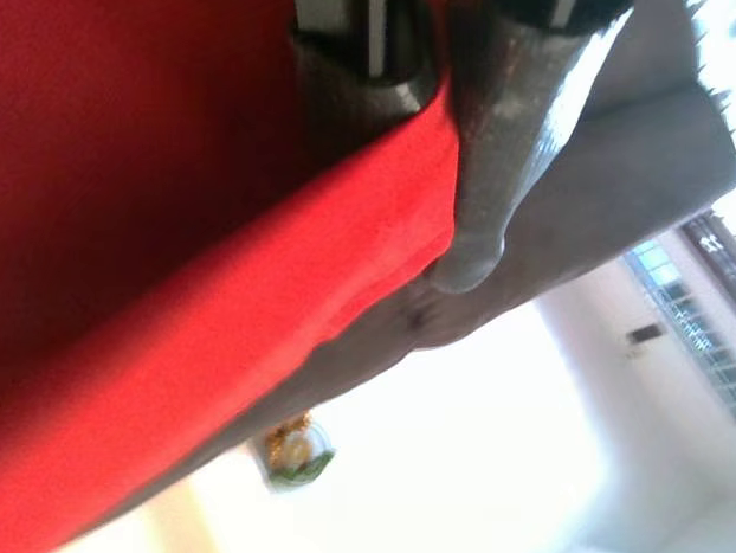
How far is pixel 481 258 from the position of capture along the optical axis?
8.9cm

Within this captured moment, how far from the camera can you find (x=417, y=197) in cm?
6.1

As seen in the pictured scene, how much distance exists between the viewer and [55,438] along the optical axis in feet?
0.18

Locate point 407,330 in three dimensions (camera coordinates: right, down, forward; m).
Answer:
(0.053, 0.072, 0.616)

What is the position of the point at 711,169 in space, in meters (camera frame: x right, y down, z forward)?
(0.619, -0.192, 0.821)

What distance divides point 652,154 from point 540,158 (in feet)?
2.92

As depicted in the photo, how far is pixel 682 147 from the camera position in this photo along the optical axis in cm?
80.7

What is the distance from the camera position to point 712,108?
2.757 ft

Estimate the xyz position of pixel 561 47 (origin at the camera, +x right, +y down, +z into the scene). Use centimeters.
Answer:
(1.9, -2.3, 4.6)

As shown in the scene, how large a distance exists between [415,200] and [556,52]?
2.3 cm

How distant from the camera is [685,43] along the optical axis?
832 millimetres

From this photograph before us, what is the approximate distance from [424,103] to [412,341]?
1.916 ft

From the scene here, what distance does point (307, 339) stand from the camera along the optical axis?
6.9 centimetres

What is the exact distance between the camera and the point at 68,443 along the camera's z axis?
0.06 metres

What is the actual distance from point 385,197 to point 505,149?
0.02 metres

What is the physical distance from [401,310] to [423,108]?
0.56 meters

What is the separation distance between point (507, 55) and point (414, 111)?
1.2cm

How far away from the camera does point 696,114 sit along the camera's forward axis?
828 mm
